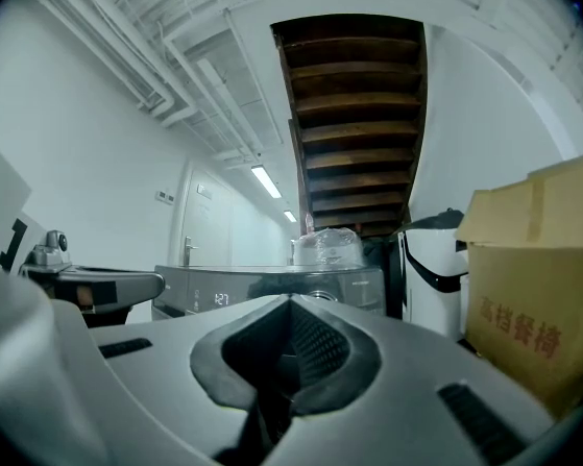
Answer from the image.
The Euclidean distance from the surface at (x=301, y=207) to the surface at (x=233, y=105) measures 1.43 meters.
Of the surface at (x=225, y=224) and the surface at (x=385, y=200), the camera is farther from the surface at (x=225, y=224).
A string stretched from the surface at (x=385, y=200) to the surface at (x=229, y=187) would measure 2.29 meters.
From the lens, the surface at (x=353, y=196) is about 1.75 meters away.
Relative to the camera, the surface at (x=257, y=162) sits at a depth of 2.13 meters.
